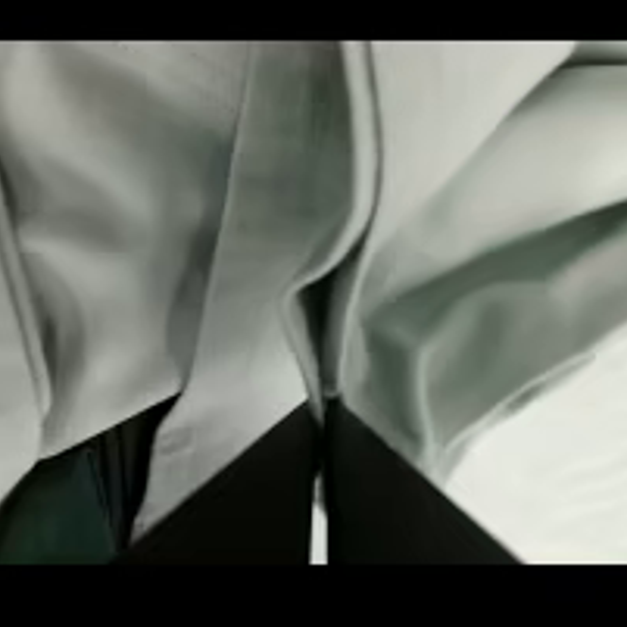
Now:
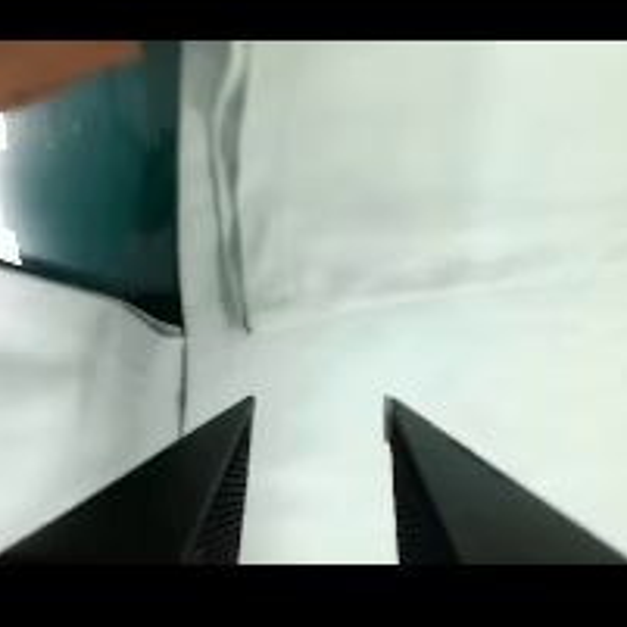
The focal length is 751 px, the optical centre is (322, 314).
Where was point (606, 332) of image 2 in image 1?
out of view
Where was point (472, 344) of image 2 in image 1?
out of view
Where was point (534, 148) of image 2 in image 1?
out of view
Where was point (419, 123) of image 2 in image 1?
out of view
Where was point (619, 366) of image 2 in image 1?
out of view
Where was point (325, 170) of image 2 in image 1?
out of view
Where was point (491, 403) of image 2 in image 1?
out of view
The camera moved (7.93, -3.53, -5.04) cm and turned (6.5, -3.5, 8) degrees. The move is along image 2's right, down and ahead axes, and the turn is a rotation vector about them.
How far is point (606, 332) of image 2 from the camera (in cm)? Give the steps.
In image 1: out of view, so can't triangulate
Estimated depth ≈ 30.4 cm
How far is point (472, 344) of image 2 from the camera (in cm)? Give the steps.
In image 1: out of view, so can't triangulate
Estimated depth ≈ 28.7 cm
